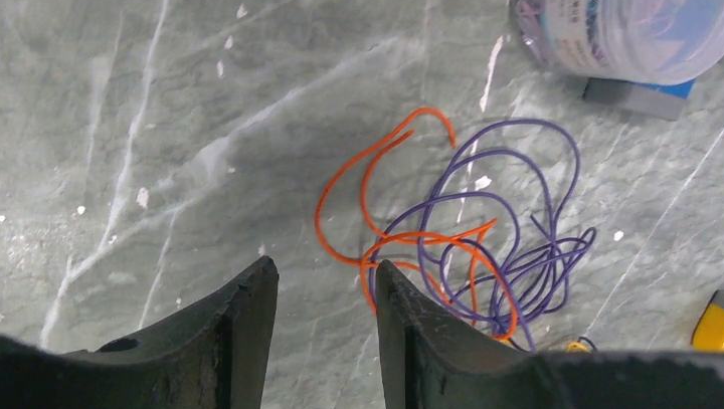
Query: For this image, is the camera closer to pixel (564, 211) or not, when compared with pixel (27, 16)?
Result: nope
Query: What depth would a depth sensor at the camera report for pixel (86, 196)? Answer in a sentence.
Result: Its depth is about 0.142 metres.
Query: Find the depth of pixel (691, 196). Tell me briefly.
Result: 0.274 metres, roughly.
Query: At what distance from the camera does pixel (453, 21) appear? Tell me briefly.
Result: Maybe 0.172 metres.
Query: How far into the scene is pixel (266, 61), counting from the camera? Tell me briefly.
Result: Roughly 0.150 metres from the viewpoint.
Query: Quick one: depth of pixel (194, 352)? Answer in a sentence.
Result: It's about 0.069 metres away.
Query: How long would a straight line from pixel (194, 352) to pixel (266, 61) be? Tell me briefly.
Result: roughly 0.110 metres
